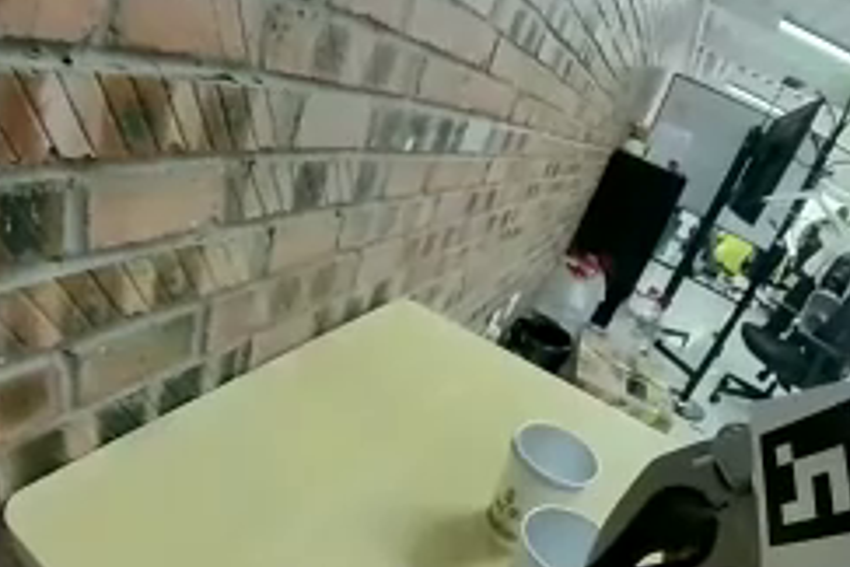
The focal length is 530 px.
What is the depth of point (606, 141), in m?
2.150
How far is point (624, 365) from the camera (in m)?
2.096
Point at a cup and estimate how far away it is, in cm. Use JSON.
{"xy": [533, 481], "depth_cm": 39.7}
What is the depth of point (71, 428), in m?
0.335
